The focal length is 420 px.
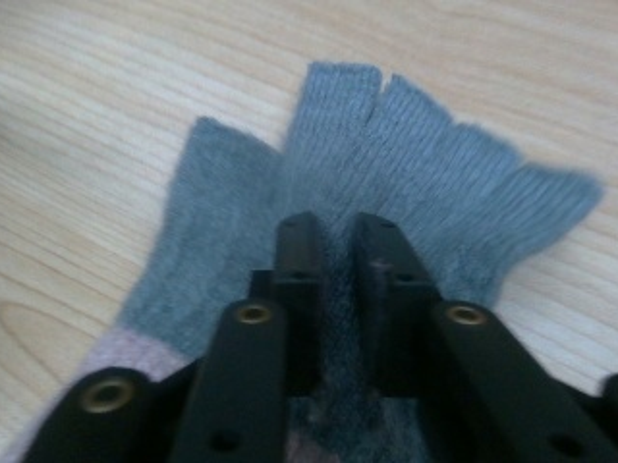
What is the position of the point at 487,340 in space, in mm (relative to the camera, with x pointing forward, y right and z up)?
(64, 27, -17)

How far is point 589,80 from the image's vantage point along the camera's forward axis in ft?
0.512

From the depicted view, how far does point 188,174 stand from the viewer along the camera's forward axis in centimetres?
11.6

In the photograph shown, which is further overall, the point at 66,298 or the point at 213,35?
the point at 213,35

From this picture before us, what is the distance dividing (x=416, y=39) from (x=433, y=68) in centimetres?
1.6

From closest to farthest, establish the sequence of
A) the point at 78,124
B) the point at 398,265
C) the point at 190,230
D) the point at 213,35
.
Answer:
1. the point at 398,265
2. the point at 190,230
3. the point at 78,124
4. the point at 213,35

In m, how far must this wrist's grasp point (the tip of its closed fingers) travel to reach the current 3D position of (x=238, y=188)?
0.031

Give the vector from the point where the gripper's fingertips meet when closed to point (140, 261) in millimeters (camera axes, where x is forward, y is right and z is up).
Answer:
(3, -52, 0)

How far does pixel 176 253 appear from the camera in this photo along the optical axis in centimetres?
10.1

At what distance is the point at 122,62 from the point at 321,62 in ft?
0.245

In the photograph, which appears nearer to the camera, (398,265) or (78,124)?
(398,265)

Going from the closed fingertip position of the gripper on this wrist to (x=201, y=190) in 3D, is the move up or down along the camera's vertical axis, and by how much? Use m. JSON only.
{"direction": "up", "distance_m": 0.020}

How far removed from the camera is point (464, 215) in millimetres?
107

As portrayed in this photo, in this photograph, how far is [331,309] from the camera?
9.7cm

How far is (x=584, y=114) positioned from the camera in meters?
0.149

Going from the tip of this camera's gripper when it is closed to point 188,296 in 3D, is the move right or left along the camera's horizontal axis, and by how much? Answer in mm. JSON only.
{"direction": "left", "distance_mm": 32}

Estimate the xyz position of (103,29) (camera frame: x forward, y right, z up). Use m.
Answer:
(0.162, -0.082, 0.080)

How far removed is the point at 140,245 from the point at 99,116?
0.182 ft

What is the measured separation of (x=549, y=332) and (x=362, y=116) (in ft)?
0.265

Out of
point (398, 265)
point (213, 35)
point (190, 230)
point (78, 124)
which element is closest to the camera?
point (398, 265)

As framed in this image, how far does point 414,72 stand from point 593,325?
0.101 metres

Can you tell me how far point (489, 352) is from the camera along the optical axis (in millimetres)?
62

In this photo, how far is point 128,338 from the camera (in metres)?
0.093

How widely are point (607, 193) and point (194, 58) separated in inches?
5.85

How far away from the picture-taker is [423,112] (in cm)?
13.3

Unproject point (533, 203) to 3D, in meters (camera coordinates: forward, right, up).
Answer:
(0.109, 0.057, 0.007)
